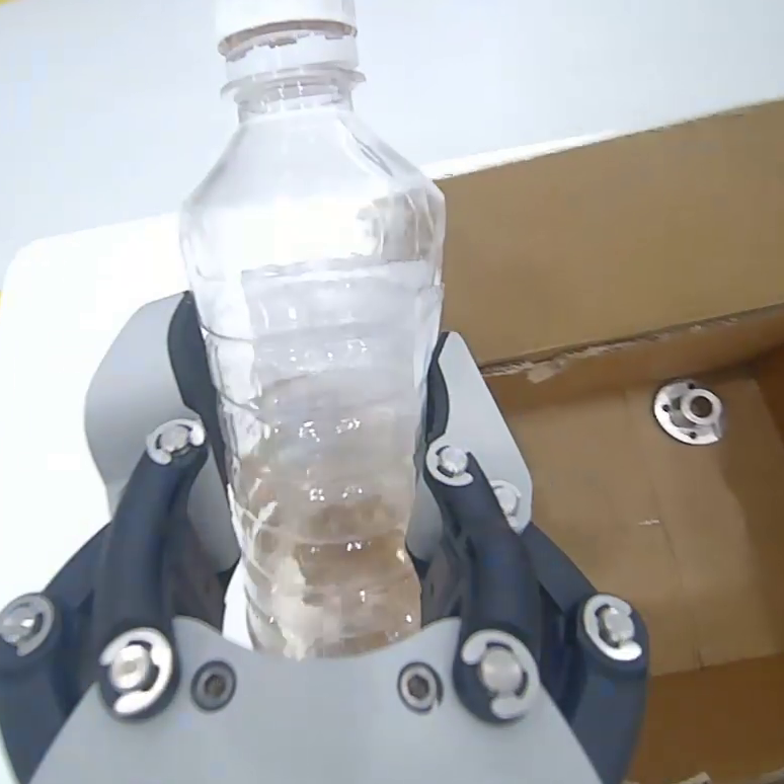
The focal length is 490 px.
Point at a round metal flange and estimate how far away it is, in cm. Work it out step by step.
Position in the image: (689, 411)
Opposite edges: (653, 413), (723, 413)
Apparent span = 723 − 653 = 70 px
True span ≈ 5.9 cm
Distance = focal length × true span ÷ apparent span = 490 × 5.9 ÷ 70 = 41.3 cm
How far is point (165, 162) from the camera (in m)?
1.453
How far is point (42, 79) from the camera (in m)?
1.684
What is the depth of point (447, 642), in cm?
6.4
